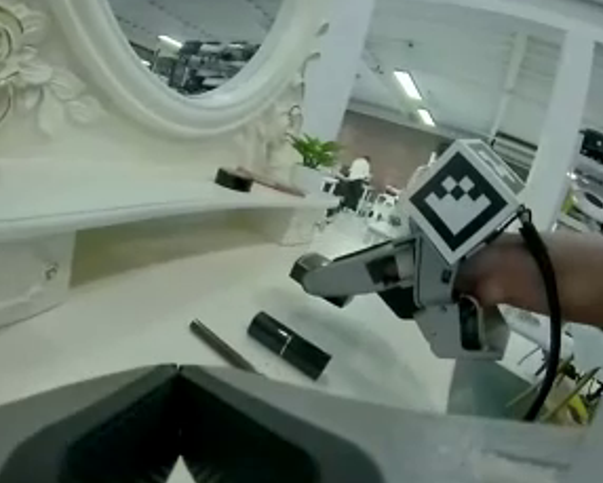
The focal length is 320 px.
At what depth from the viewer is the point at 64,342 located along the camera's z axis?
17.4 cm

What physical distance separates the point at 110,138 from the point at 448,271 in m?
0.337

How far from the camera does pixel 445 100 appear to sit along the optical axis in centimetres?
453.1

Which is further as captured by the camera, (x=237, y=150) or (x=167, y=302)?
(x=237, y=150)

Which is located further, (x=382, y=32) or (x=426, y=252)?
(x=382, y=32)

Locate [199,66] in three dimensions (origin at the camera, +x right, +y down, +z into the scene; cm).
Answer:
(-118.8, -228.6, 362.7)

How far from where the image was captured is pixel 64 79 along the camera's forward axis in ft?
0.687

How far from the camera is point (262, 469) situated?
0.075m

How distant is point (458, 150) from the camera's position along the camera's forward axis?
240mm

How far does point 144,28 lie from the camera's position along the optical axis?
3.538m

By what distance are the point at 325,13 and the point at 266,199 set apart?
0.409 meters

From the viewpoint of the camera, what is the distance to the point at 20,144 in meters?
0.197

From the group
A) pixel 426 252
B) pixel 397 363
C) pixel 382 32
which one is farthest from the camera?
pixel 382 32

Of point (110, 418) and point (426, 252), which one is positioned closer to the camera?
point (110, 418)

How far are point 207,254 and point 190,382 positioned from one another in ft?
1.067

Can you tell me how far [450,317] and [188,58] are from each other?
4418 mm

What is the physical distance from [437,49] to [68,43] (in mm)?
4601

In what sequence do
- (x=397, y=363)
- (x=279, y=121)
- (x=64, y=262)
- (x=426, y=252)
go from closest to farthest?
(x=64, y=262), (x=426, y=252), (x=397, y=363), (x=279, y=121)

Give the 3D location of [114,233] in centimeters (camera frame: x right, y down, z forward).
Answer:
(-22.2, -0.7, 34.1)

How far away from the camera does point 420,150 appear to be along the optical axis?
498.3cm

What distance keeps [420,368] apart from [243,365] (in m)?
0.223

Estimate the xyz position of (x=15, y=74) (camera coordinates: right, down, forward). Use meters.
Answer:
(-0.217, -0.136, 0.162)

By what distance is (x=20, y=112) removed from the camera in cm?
18.4
